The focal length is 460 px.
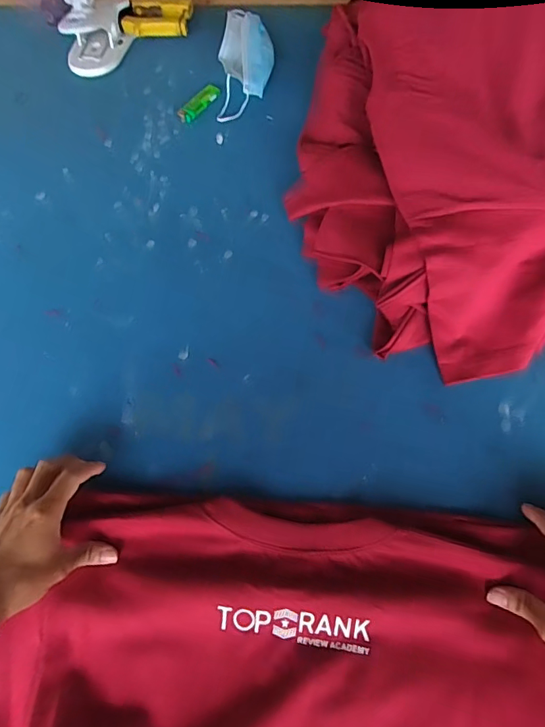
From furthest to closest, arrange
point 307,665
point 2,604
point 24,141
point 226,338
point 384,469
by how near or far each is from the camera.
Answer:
point 24,141, point 226,338, point 384,469, point 307,665, point 2,604

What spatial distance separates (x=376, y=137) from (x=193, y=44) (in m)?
0.394

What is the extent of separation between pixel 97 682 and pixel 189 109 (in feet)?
2.314

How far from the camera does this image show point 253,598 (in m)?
0.403

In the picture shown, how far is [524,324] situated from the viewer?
488mm

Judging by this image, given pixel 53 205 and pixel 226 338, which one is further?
pixel 53 205

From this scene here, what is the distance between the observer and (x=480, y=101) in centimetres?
55.6

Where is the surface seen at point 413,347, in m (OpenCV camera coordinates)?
(0.154, -0.018, 0.500)

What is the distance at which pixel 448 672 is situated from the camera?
382 mm

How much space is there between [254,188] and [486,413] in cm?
40.6

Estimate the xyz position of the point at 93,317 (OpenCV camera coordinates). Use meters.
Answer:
(-0.214, -0.055, 0.548)

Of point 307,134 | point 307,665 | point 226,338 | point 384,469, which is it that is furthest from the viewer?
point 307,134

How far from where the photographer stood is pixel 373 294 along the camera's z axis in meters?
0.515

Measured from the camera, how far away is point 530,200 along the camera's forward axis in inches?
19.34

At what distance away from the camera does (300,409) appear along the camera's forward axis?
48.3 cm

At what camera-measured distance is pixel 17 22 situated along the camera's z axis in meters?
0.769

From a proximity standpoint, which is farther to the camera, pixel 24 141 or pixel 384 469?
pixel 24 141

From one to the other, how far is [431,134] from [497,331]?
0.764 ft

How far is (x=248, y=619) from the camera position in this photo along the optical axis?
1.310 ft

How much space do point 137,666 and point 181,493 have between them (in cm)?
14.8

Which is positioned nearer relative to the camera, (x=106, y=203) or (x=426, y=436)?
(x=426, y=436)

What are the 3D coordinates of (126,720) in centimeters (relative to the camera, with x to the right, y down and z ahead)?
(-12.0, 29.4, 37.2)

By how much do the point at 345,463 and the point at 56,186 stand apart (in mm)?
535
